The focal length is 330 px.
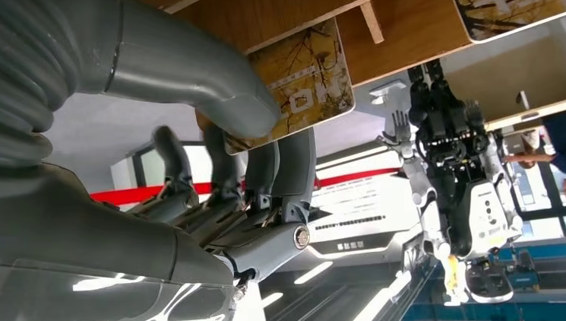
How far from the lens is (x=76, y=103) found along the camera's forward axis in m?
2.18

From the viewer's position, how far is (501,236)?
5.782 feet

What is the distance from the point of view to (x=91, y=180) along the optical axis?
154.35 inches

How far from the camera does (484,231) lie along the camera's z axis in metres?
1.74

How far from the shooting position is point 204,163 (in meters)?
3.67

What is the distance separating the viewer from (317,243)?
798.6cm

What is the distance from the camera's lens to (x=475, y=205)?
175.4 cm
